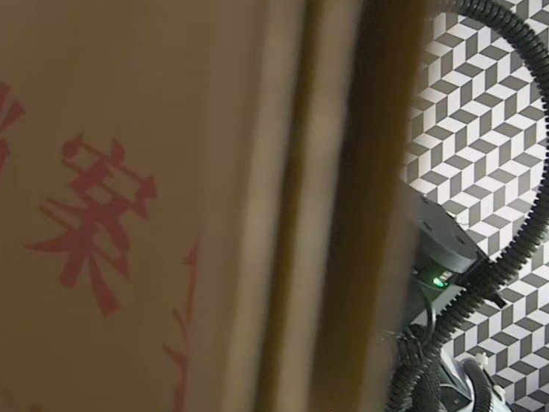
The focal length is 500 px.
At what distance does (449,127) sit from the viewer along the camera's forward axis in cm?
77.6

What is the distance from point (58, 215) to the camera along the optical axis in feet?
0.359

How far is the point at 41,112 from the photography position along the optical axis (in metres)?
0.115

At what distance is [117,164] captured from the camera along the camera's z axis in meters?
0.106

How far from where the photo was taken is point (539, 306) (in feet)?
2.784

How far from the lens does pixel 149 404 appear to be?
0.321ft

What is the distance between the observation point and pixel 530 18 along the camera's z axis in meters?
0.768

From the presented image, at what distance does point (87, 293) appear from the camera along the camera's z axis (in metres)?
0.105

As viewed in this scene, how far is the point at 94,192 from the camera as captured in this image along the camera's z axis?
0.107m
